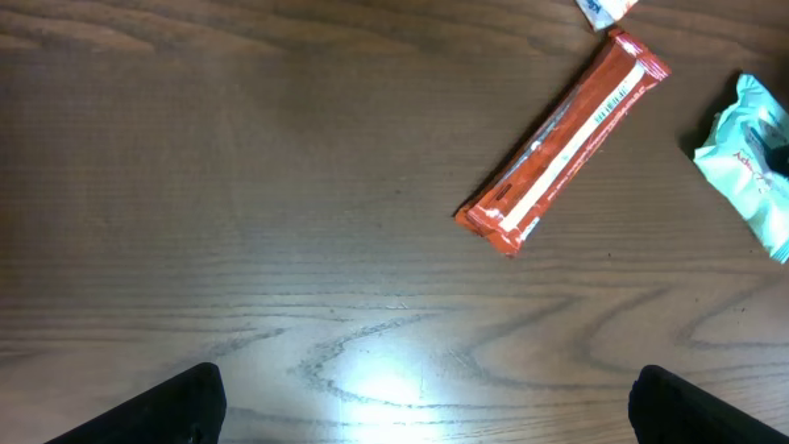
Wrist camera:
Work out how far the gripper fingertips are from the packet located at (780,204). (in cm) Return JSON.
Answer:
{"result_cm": 38.7}
